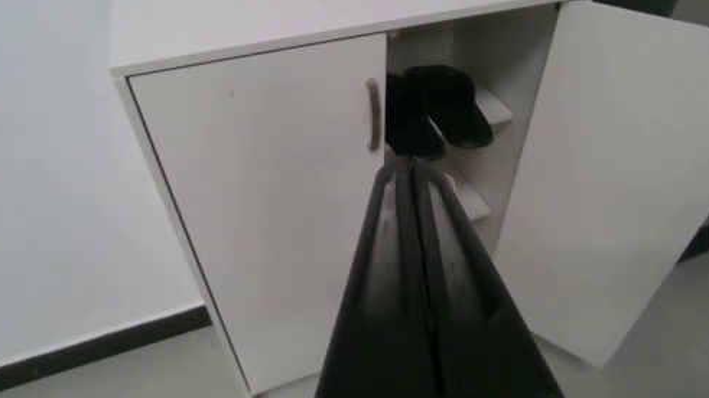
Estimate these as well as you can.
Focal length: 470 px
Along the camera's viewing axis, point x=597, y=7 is 52 cm out.
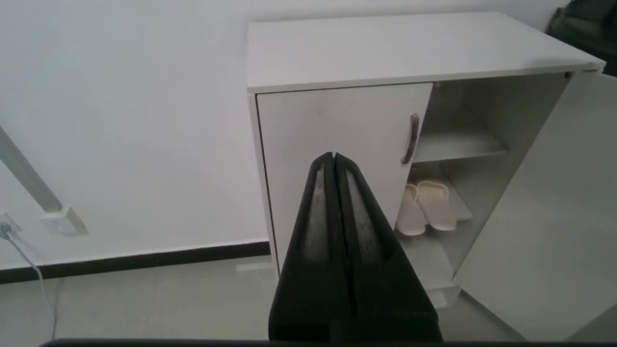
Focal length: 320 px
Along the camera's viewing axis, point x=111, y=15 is 58 cm out.
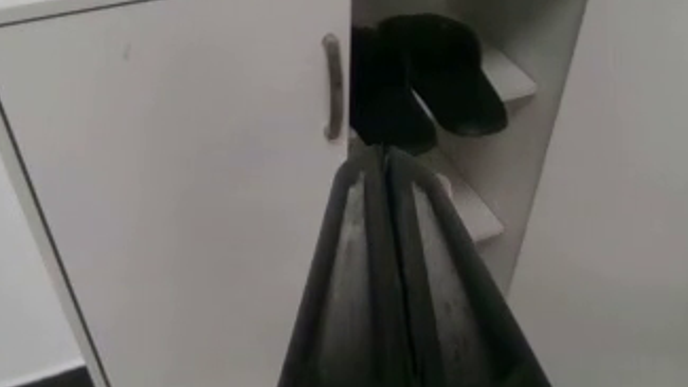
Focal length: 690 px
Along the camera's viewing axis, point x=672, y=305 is 72 cm out.
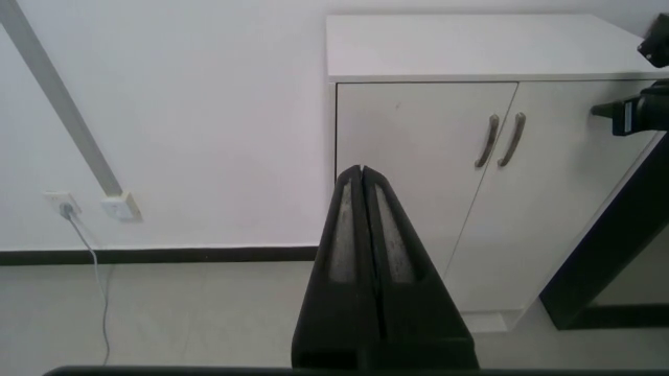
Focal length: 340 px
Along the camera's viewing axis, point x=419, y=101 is 47 cm out.
